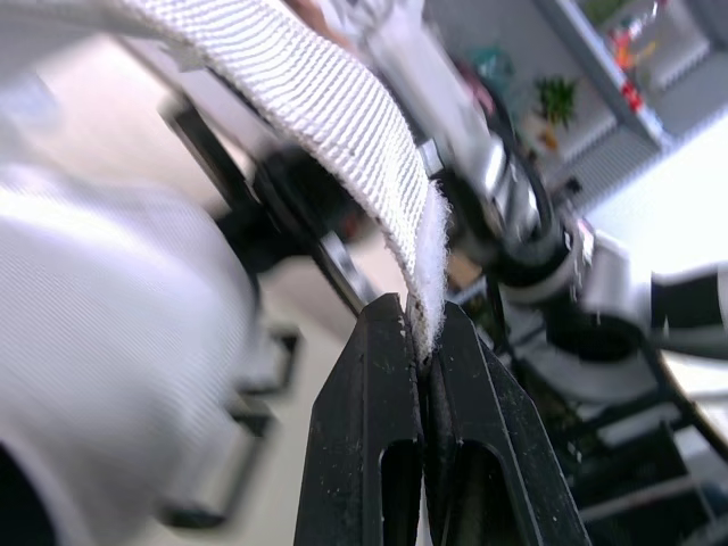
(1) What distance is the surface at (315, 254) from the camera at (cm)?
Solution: 17.2 centimetres
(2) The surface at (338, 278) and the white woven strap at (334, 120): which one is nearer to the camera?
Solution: the white woven strap at (334, 120)
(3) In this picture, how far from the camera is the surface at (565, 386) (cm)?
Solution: 31.9 centimetres
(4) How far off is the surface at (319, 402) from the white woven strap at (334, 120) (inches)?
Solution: 1.7 inches
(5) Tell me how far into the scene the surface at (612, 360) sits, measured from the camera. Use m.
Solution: 0.296 metres
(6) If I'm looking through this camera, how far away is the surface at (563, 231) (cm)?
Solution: 26.6 centimetres
